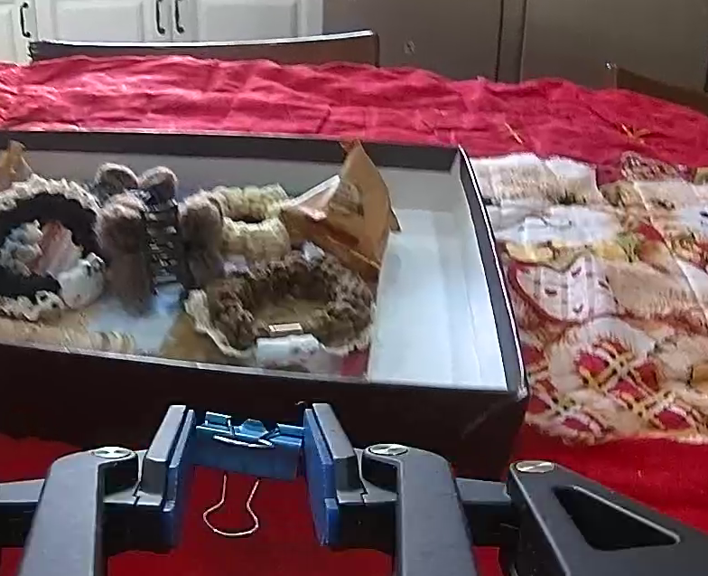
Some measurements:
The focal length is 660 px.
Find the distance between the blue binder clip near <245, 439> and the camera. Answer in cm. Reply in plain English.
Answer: The depth of the blue binder clip near <245, 439> is 12.7 centimetres.
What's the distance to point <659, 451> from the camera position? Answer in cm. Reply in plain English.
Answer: The distance between the lens and point <659, 451> is 22.9 centimetres.
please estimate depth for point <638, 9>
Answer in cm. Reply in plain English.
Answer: Seen from the camera, point <638, 9> lies at a depth of 131.3 centimetres.
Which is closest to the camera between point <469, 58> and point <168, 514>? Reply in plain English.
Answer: Comparing point <469, 58> and point <168, 514>, the smaller distance from the camera belongs to point <168, 514>.
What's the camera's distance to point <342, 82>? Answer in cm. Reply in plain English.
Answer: The estimated depth of point <342, 82> from the camera is 60.2 centimetres.
